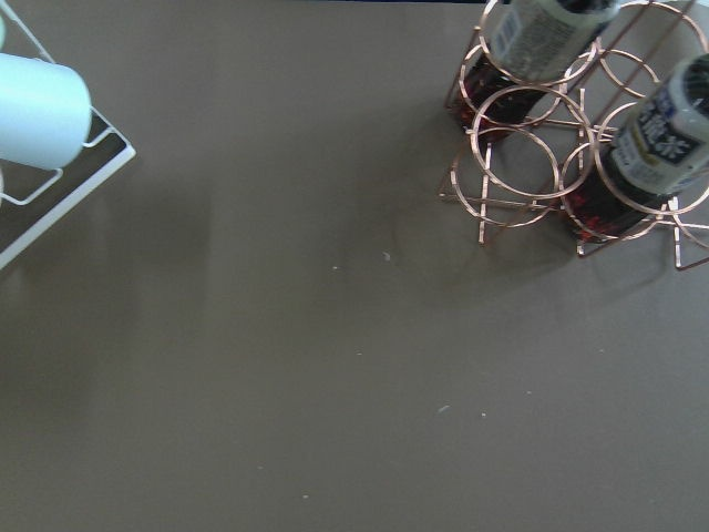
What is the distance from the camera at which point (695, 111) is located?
295 millimetres

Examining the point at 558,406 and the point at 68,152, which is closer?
the point at 68,152

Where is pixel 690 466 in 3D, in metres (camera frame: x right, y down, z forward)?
(0.275, 0.162, 0.420)

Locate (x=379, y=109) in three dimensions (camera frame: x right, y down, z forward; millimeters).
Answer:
(23, -151, 486)

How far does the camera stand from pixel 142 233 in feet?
1.461

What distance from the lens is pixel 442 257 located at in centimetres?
45.3

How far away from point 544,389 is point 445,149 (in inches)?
9.04

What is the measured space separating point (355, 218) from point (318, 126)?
9.6 cm

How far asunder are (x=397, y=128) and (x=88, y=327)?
32.0 cm

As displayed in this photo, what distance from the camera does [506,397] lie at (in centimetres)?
42.6

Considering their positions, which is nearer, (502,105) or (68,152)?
(68,152)

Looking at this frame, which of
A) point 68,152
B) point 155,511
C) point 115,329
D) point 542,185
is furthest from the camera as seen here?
point 542,185

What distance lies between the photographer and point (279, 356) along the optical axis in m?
0.425

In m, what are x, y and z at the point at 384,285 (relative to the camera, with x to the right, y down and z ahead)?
(0.026, 0.014, 0.444)

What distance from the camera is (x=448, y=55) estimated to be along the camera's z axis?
50.3cm

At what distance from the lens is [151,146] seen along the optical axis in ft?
1.527

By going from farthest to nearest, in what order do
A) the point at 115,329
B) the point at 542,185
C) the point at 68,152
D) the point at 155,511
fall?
the point at 542,185
the point at 115,329
the point at 155,511
the point at 68,152

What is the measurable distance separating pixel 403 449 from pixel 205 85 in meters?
0.370

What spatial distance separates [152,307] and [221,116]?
0.184m

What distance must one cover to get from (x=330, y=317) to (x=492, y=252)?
0.154m

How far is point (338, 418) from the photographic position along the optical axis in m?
0.416

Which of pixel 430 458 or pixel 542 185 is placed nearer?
pixel 430 458

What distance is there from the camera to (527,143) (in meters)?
0.484
